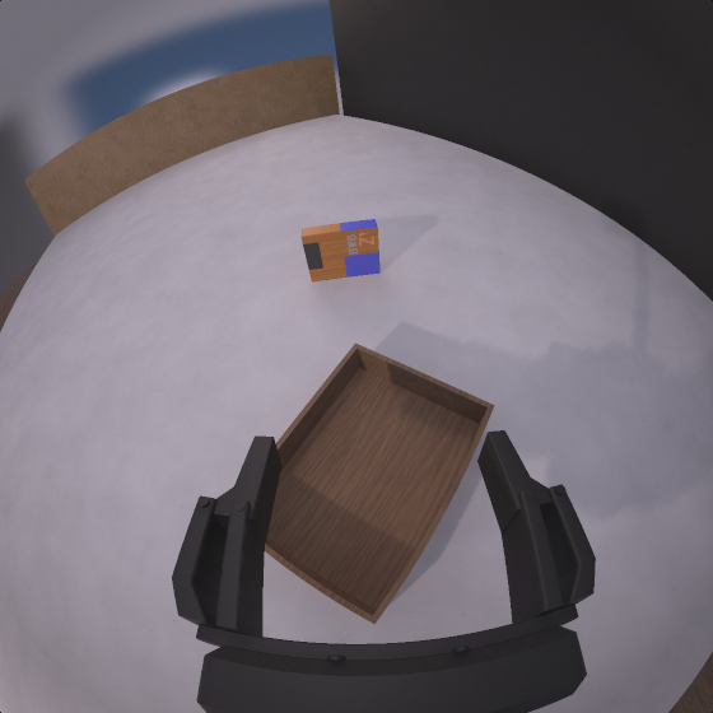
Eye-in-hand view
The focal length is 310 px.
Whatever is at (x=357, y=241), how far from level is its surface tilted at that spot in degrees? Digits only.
90
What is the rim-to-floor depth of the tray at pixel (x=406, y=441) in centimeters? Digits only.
2.3
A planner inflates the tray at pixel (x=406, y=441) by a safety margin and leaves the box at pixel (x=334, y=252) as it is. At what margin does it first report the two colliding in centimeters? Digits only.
10.9
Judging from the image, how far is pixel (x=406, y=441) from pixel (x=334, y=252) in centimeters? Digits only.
18.2
